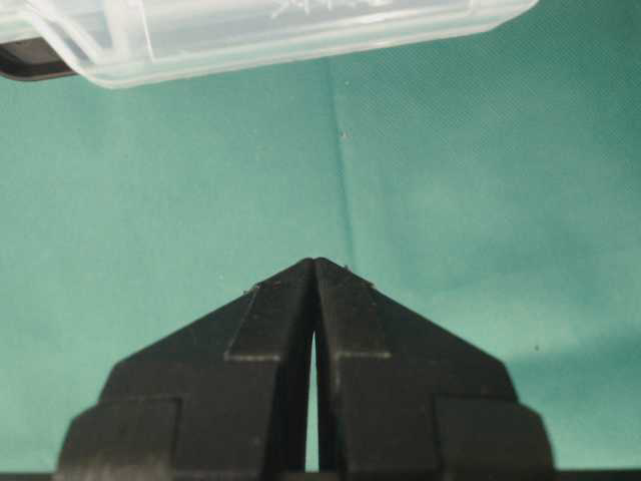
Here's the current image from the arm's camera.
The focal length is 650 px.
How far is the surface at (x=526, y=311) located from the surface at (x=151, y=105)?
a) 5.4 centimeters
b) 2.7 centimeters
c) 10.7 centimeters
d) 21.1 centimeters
d) 21.1 centimeters
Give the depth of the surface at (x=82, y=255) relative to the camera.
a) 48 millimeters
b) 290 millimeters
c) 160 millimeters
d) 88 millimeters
b) 290 millimeters
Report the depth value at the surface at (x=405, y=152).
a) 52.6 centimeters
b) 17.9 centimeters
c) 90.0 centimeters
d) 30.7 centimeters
d) 30.7 centimeters
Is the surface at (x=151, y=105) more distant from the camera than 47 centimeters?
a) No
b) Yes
a) No
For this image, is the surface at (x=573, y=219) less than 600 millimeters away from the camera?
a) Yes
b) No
a) Yes
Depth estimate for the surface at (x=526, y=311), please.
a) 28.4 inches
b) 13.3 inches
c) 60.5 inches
b) 13.3 inches
